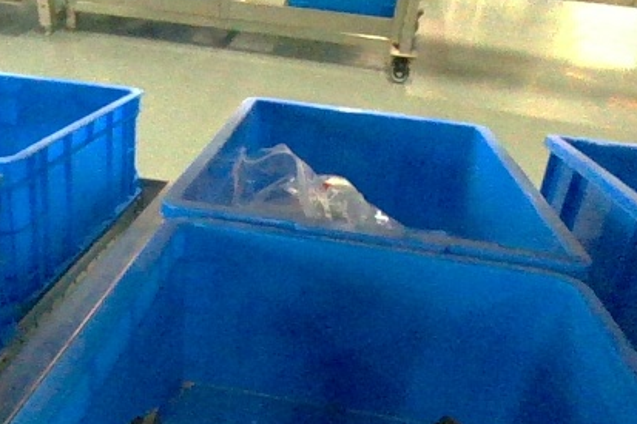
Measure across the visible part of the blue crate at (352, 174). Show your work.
Real size ≈ 34.8 cm
Edges: (202, 153), (545, 203)
Size in pixels = √((545 − 202)² + (203 − 153)²) = 347 px
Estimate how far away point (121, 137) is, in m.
0.882
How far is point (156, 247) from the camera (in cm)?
44.9
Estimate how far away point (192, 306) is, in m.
0.526
